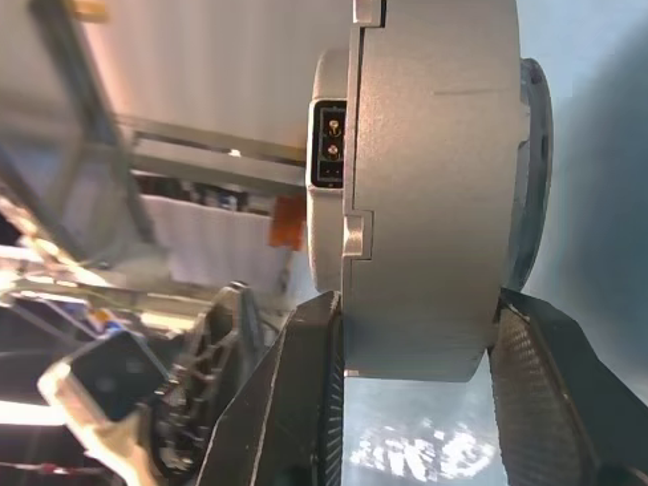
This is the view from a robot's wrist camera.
distance camera to the closed motor housing at (433, 152): 8.1 cm
measured depth of the spot at pixel (352, 296): 8.8 cm
distance from camera to the spot at pixel (460, 174): 8.1 cm
sensor-to-spot at pixel (643, 287) distance: 12.8 cm
